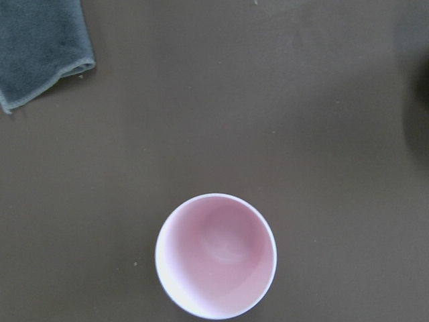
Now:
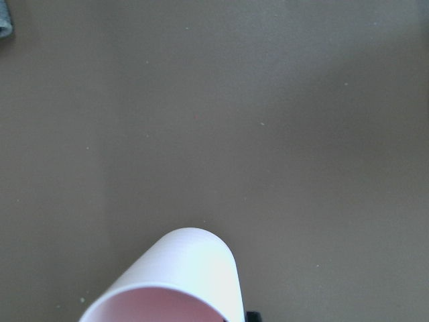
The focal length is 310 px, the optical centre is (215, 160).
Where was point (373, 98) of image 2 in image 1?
[359, 113]
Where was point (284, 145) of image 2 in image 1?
[291, 148]
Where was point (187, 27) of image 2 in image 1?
[219, 62]
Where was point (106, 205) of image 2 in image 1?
[157, 191]
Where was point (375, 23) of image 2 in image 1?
[360, 57]
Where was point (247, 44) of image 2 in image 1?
[263, 73]
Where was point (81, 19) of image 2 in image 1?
[143, 56]
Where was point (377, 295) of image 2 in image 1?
[364, 266]
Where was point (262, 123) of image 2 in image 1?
[274, 131]
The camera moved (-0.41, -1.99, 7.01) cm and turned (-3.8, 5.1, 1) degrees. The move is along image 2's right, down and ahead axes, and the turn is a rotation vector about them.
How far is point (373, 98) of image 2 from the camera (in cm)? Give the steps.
Same point in image 1: (359, 113)
Lens distortion: small
With the camera's turn undone = (359, 113) rotated by (3.8, -5.1, -1) degrees = (327, 92)
Parallax in x = 327 - 373 = -46 px
Pixels from centre = 327 - 215 = 112 px
Depth = (focal length · move right - pixels from centre · move ahead) / parallax = (310 · (-0.41) - 112 · 7.01) / (-46) = (-127.1 - 785.12) / (-46) = -912.22 / (-46) = 19.8 cm
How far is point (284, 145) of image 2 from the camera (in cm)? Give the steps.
Same point in image 1: (291, 148)
Lens distortion: small
With the camera's turn undone = (291, 148) rotated by (3.8, -5.1, -1) degrees = (262, 127)
Parallax in x = 262 - 284 = -22 px
Pixels from centre = 262 - 215 = 47 px
Depth = (focal length · move right - pixels from centre · move ahead) / parallax = (310 · (-0.41) - 47 · 7.01) / (-22) = (-127.1 - 329.47) / (-22) = -456.57 / (-22) = 20.8 cm
